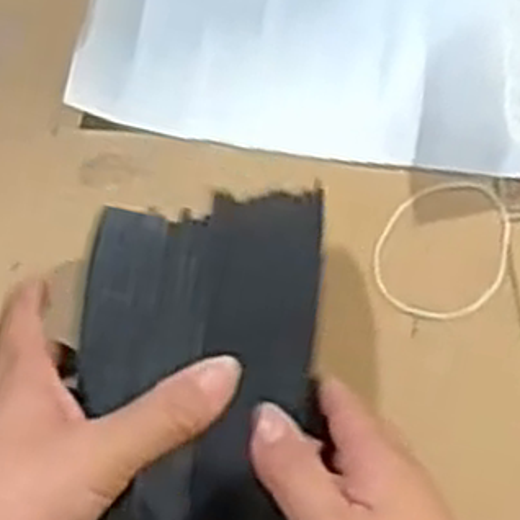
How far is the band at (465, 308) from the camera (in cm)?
55.9
